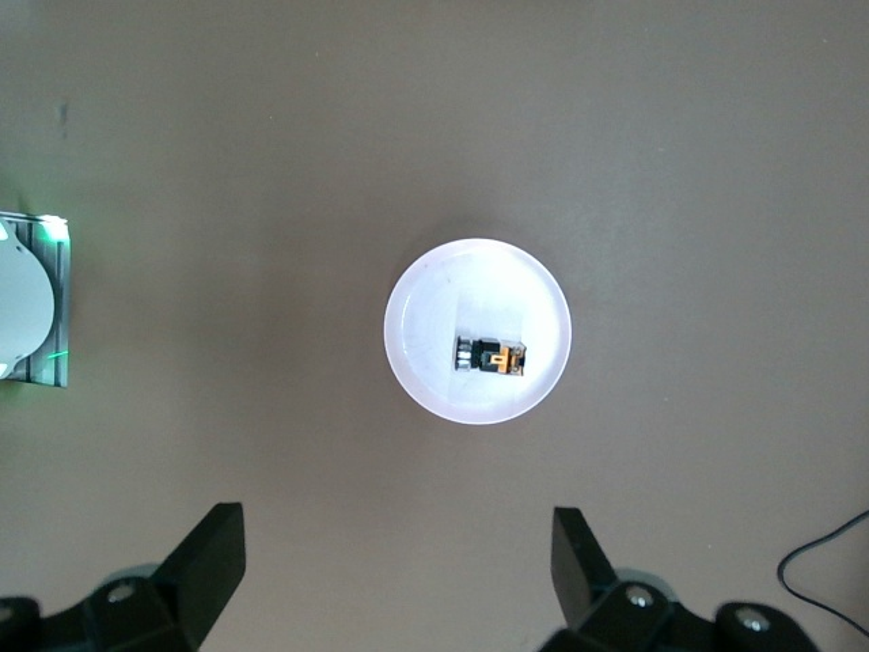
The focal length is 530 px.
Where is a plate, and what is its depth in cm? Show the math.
Position in the image: (475, 288)
Edges: (384, 332), (570, 332)
Span in the image = 570 - 384 = 186 px
Actual span: about 18.4 cm
Distance = focal length * actual span / span in the image = 530 * 18.4 / 186 = 52.4 cm
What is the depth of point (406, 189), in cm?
52.9
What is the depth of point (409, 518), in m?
0.570
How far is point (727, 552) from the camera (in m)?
0.527
